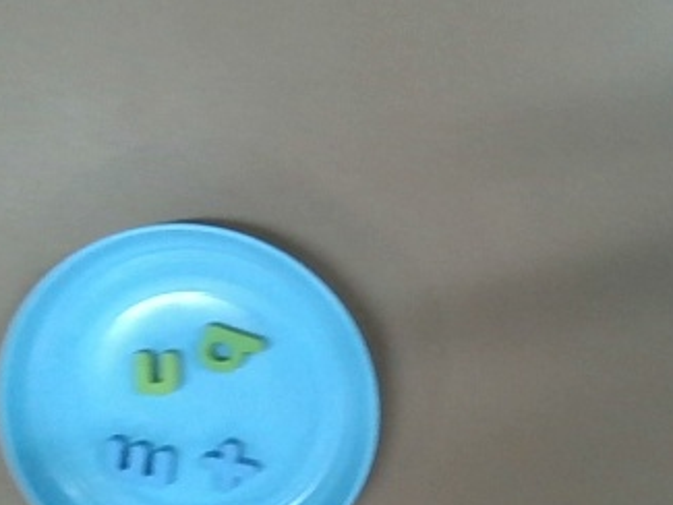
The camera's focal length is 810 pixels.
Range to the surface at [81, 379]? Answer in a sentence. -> The depth of the surface at [81, 379] is 0.438 m.
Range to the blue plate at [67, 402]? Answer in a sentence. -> The depth of the blue plate at [67, 402] is 0.439 m.
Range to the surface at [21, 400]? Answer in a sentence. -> The depth of the surface at [21, 400] is 0.428 m.
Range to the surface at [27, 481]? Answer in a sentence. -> The depth of the surface at [27, 481] is 0.426 m.
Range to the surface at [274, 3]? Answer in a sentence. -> The depth of the surface at [274, 3] is 0.413 m.
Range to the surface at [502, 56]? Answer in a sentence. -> The depth of the surface at [502, 56] is 0.414 m.
